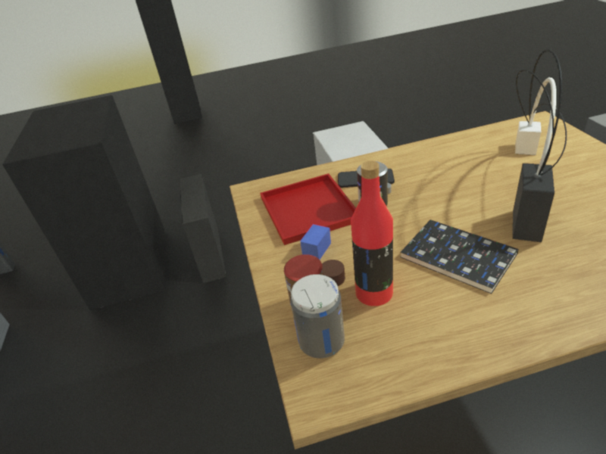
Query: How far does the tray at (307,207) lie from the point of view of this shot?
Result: approx. 119.4 cm
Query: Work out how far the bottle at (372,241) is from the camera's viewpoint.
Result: approx. 80.3 cm
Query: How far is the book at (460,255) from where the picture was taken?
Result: approx. 96.8 cm
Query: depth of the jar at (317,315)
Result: approx. 75.0 cm
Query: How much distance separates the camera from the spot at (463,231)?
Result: approx. 102.6 cm
